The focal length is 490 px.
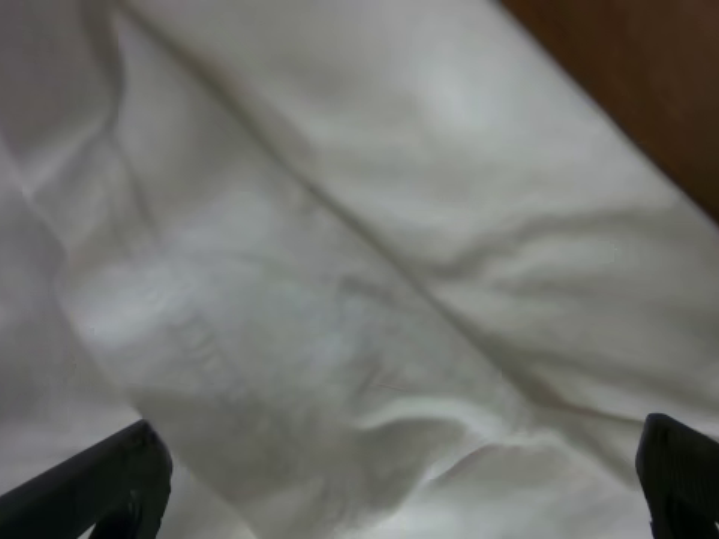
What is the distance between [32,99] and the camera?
11.8 cm

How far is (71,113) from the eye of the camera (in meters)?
0.122

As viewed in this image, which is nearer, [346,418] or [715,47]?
[346,418]

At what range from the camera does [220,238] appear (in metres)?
0.138

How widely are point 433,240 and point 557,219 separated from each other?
2.26 inches

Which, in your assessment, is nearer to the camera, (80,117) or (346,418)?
(80,117)

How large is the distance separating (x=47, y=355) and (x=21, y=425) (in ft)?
0.059

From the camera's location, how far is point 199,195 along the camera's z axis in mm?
135

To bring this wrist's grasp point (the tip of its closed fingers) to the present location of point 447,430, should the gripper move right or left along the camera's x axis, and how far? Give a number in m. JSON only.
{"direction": "right", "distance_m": 0.024}

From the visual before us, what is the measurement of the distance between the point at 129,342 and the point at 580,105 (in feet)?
0.573

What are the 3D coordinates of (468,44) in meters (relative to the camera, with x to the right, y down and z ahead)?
(0.036, -0.075, 0.159)

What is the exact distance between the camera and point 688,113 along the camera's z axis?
0.208 m

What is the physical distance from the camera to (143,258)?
0.131 m

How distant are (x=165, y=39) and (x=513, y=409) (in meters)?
0.168

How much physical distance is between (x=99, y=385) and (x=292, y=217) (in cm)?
6.6

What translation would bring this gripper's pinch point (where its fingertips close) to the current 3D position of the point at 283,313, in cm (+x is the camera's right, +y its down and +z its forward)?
(-3.1, -2.1, 5.2)

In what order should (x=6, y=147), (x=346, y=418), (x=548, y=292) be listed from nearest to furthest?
(x=6, y=147), (x=346, y=418), (x=548, y=292)

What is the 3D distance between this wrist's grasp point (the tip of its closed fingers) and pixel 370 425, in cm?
7.1

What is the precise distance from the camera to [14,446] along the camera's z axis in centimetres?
12.5

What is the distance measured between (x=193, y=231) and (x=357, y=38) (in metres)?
0.073

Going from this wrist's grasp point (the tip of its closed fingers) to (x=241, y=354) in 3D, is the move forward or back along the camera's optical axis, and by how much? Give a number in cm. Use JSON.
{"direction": "forward", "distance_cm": 4.9}

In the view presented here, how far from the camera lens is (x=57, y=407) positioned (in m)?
0.128

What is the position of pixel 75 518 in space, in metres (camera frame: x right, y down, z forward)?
(-0.041, 0.036, 0.074)

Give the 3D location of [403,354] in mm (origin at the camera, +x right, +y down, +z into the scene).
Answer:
(15, 29, 165)

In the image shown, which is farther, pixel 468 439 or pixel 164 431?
pixel 468 439

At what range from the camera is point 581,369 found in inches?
7.87

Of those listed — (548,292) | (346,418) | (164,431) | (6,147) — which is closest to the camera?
(6,147)
